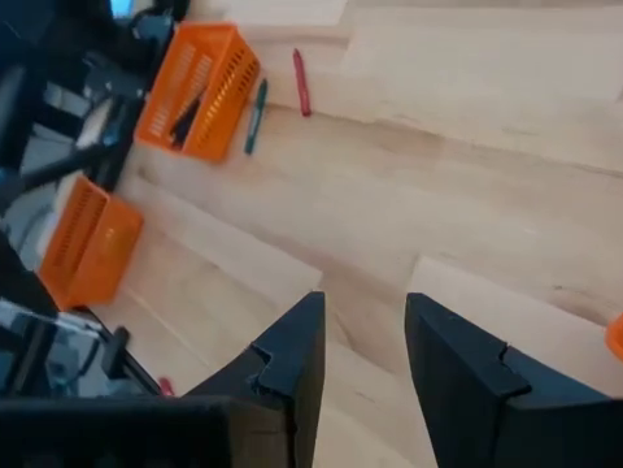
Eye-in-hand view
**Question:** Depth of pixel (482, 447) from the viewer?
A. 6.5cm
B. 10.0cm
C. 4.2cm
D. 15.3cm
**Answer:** A. 6.5cm

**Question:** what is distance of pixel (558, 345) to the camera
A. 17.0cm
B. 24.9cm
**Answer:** B. 24.9cm

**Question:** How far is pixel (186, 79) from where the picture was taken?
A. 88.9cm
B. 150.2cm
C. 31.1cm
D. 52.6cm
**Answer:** D. 52.6cm

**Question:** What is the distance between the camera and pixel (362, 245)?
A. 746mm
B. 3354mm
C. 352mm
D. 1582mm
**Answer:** C. 352mm

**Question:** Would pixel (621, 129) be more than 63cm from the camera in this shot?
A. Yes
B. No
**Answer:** B. No

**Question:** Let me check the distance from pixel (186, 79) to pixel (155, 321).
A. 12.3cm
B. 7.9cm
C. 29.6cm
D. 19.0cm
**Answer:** C. 29.6cm

